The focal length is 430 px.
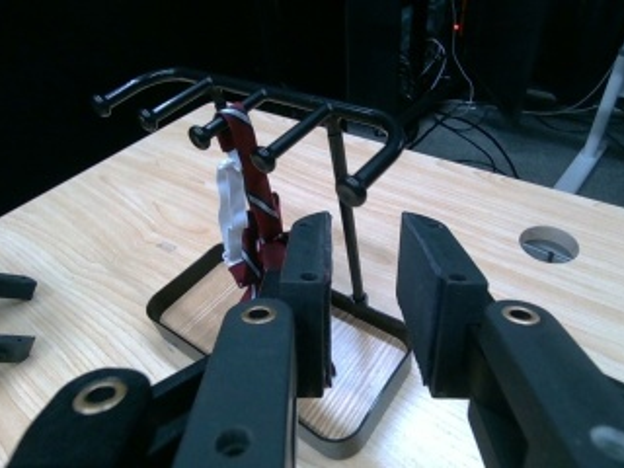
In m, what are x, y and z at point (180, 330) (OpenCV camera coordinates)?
(-0.106, 0.078, 0.346)

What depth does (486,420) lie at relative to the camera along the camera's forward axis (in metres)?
0.07

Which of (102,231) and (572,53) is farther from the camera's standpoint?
(572,53)

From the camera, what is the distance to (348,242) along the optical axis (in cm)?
27.4

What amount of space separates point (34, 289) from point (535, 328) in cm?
45.2

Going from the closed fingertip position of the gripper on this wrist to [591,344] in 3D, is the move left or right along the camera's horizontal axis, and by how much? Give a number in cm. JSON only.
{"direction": "right", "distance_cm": 18.8}

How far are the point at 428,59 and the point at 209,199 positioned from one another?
1.60 metres

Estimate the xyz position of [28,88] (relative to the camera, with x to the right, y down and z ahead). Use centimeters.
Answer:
(-58.9, -30.2, 90.1)

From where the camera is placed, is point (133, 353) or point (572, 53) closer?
point (133, 353)

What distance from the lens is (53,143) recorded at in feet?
3.19

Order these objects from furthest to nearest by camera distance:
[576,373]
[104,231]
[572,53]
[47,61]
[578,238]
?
[572,53] > [47,61] > [104,231] > [578,238] > [576,373]

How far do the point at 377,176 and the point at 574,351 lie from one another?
0.11 meters

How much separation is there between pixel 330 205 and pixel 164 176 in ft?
0.75

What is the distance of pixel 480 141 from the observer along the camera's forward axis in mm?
1696

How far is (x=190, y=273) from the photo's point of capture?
0.37 m

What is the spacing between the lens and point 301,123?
19.7 centimetres

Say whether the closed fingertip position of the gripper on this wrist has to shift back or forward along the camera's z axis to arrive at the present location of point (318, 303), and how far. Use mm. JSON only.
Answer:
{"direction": "back", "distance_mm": 36}

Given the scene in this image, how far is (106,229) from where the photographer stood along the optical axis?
0.48 meters

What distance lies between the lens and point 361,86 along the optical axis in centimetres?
169.7

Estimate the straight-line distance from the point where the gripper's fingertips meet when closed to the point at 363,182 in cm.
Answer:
5.4

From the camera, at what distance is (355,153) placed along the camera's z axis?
529 mm

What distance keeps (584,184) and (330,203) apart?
1.33m

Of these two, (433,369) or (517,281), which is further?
(517,281)

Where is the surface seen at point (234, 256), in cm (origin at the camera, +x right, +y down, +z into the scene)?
(-5.7, 1.7, 31.8)

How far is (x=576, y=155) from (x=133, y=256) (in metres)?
1.65

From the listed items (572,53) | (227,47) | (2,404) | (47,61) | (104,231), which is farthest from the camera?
(572,53)

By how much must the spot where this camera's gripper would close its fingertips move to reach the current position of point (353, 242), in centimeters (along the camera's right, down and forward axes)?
(1.4, -0.1, 16.2)
